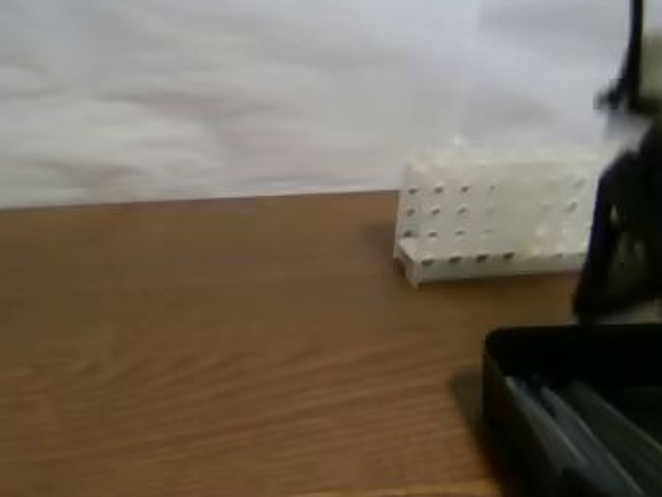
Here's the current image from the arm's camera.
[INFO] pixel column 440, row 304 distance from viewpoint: 48 centimeters
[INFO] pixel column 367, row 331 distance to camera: 44 centimeters
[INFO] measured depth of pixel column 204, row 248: 53 centimeters
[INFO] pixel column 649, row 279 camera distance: 32 centimeters
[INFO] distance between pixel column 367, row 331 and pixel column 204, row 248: 18 centimeters
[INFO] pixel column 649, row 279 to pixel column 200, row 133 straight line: 42 centimeters
